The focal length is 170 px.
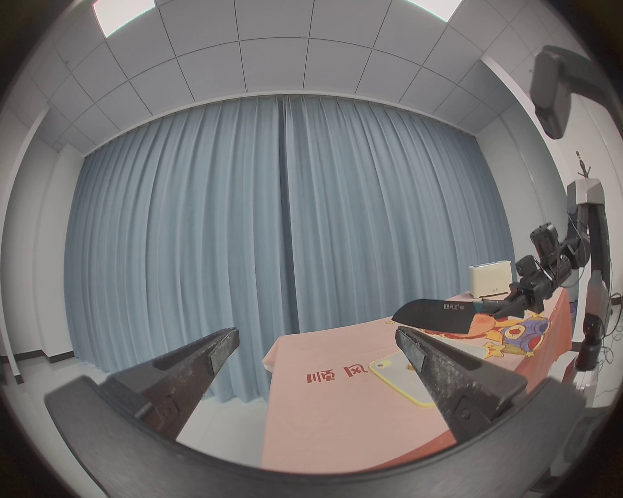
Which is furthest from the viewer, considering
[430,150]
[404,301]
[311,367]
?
[430,150]

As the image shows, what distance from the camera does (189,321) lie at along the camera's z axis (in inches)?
39.91

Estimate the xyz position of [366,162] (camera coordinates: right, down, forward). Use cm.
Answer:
(50.1, -76.5, 138.8)

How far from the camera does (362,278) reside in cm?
122.3

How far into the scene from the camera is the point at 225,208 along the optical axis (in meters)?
1.159

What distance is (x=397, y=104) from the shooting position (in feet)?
5.159

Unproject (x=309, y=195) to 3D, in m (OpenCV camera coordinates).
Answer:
(-0.016, -0.402, 1.269)

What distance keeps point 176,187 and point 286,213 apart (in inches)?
39.06

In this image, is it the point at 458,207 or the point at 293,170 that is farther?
the point at 458,207

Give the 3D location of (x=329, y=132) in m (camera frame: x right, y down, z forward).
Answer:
(0.170, -1.072, 1.382)

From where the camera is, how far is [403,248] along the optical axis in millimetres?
1304

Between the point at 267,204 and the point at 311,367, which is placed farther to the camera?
the point at 267,204

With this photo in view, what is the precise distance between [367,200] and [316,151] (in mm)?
607

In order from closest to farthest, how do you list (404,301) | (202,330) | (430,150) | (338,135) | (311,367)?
(311,367) < (202,330) < (404,301) < (338,135) < (430,150)

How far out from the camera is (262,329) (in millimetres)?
1069

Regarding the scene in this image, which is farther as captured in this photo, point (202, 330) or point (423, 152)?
point (423, 152)

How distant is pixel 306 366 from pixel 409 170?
1794 mm

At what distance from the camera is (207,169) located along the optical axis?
3.881ft

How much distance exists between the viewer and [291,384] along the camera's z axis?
315 millimetres

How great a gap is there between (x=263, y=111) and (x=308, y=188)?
3.311 ft

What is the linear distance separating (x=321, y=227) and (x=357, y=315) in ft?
2.294

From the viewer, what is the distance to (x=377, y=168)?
1.375 m

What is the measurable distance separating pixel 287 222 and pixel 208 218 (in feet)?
2.006
